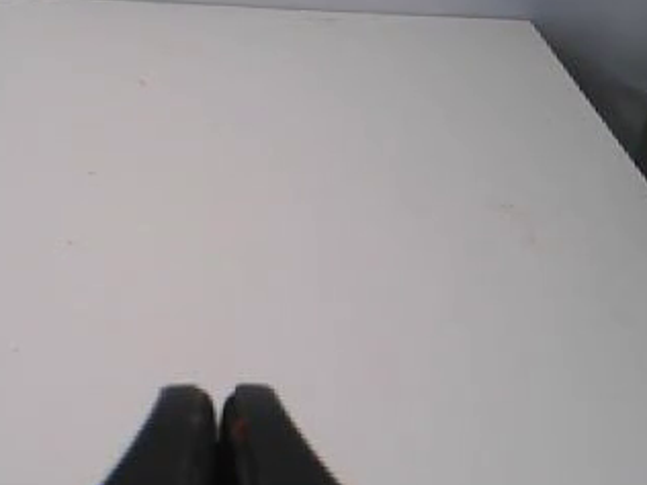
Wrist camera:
Please verify whether the lens is less than 100 centimetres from the point at (166, 3).
A) No
B) Yes
B)
Please verify whether the lens is less than 40 centimetres from the point at (590, 97).
A) Yes
B) No
B)
Please verify whether the lens is less than 10 centimetres from the point at (598, 473).
A) No
B) Yes
A)
Please verify whether the lens is less than 52 centimetres from the point at (236, 7).
A) No
B) Yes
A)
Please verify whether the lens is less than 100 centimetres from the point at (297, 101).
A) No
B) Yes
B)
